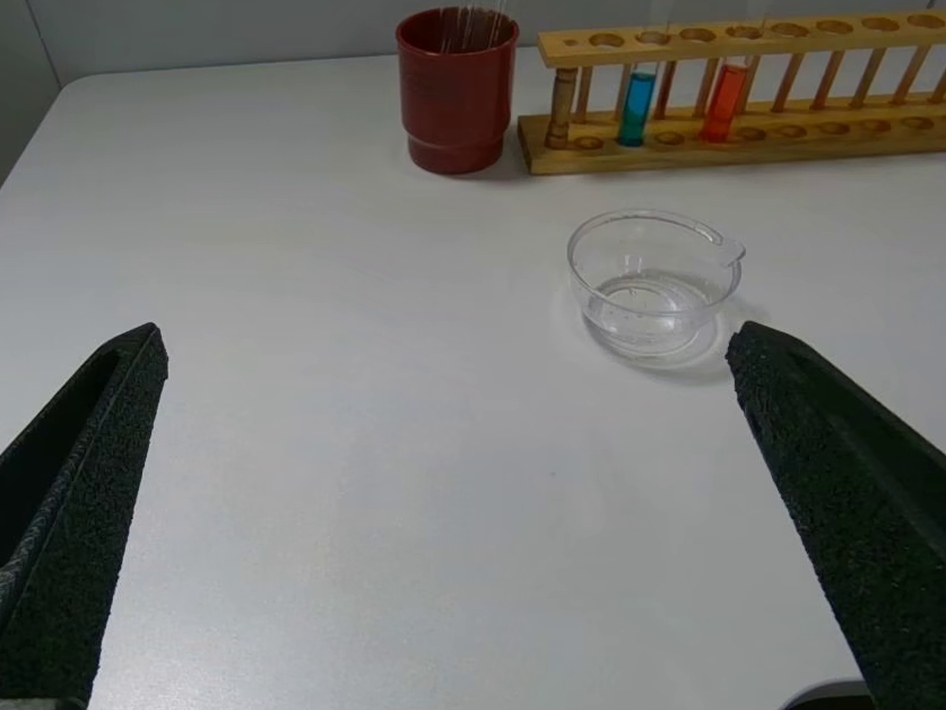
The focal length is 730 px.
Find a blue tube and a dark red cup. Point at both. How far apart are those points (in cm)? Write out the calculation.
Blue tube: pixel (641, 83), depth ≈ 48.0 cm
Dark red cup: pixel (460, 80), depth ≈ 47.0 cm
Gap across the image ≈ 12.1 cm
Depth gap = 48.0 - 47.0 = 1.0 cm
Straight-line distance = √(gap across the image² + depth gap²) = √(12.1² + 1.0²) = 12.1 cm
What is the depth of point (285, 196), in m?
0.509
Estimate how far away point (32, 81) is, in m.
0.689
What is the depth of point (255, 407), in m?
0.377
